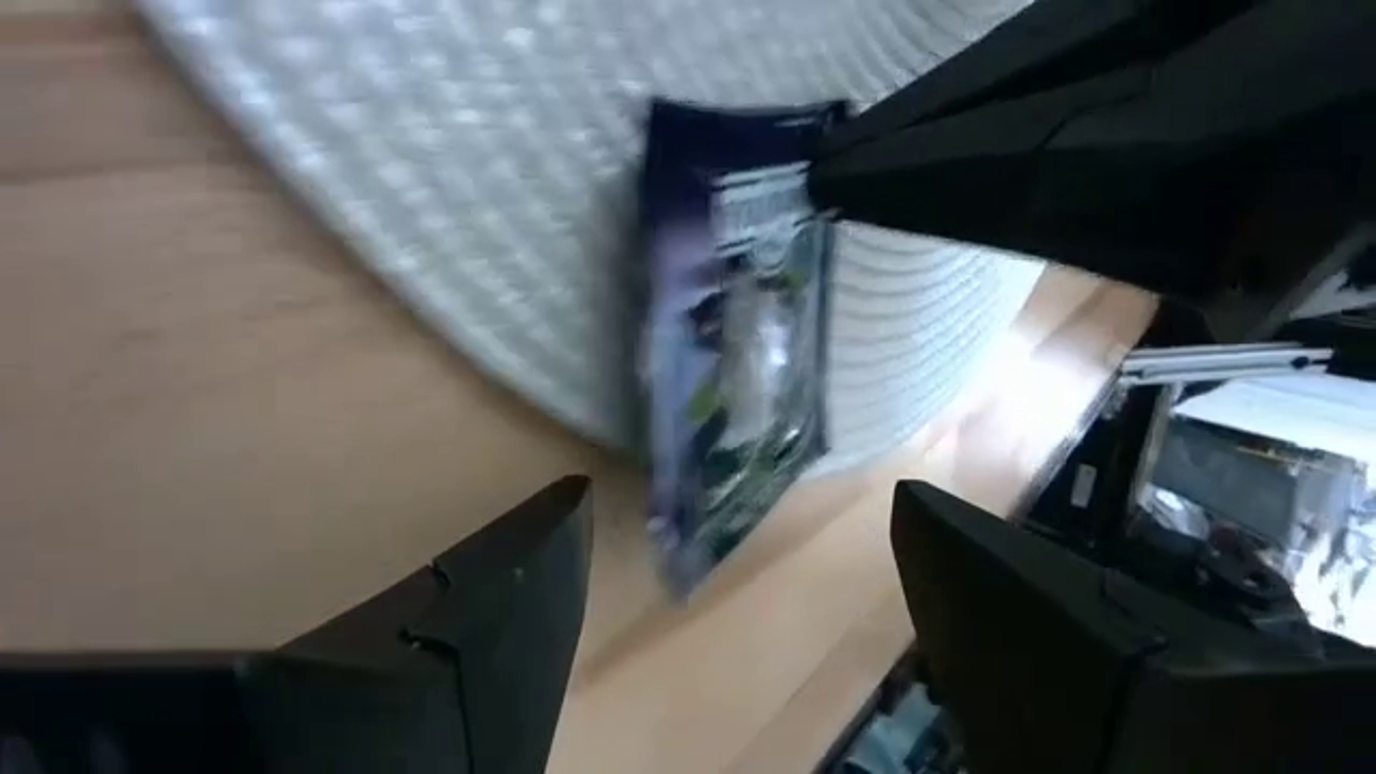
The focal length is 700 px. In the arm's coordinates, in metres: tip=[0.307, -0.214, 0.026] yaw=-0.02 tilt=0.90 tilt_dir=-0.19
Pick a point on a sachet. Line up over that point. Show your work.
Sachet: pixel (732, 368)
Where the gripper would land: (677, 477)
Gap right in the image ≈ 0.016 m
Gap up in the image ≈ 0.014 m
Image right, in the arm's axes = (cos(yaw), sin(yaw)) = (cos(-0.02), sin(-0.02)) = (1.000, -0.020)
Image up, in the arm's axes = (-sin(yaw), cos(yaw)) = (0.020, 1.000)
Move = gap right * image right + gap up * image up = 0.016 * (1.000, -0.020) + 0.014 * (0.020, 1.000) = (0.016, 0.014) m
Target = tip + move = (0.307, -0.214) + (0.016, 0.014) = (0.323, -0.200) m
Distance to move = sqrt(0.016^2 + 0.014^2) = 0.021 m
Lined up before moving (within 0.02 m)? 0.021 >= 0.02, so no
